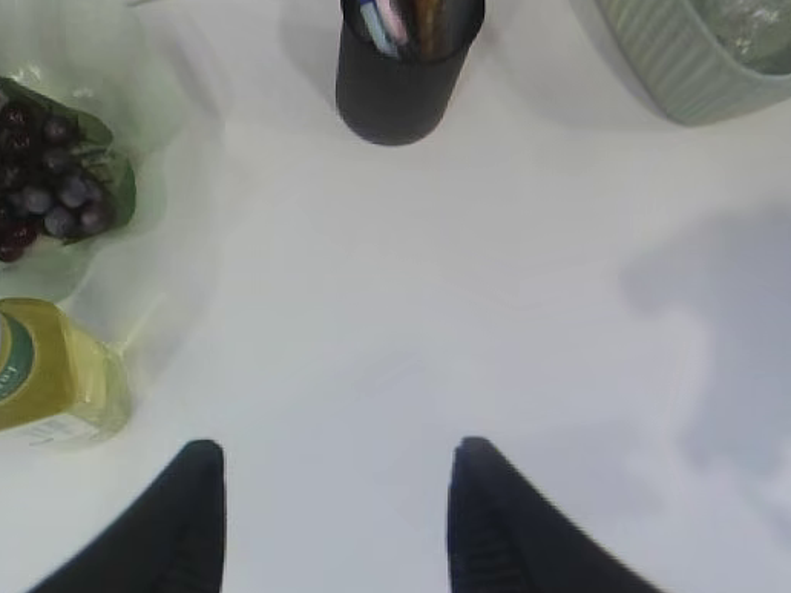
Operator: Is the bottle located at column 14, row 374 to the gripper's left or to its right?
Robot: That's left.
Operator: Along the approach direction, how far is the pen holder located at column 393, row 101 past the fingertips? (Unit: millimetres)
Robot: Around 373 millimetres forward.
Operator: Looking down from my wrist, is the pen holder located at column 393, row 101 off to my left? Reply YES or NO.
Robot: NO
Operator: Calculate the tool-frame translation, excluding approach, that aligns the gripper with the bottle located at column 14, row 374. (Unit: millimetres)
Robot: It's 133 millimetres left and 73 millimetres down.
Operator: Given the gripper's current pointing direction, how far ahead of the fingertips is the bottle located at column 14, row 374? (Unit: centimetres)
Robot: 18.4 centimetres ahead.
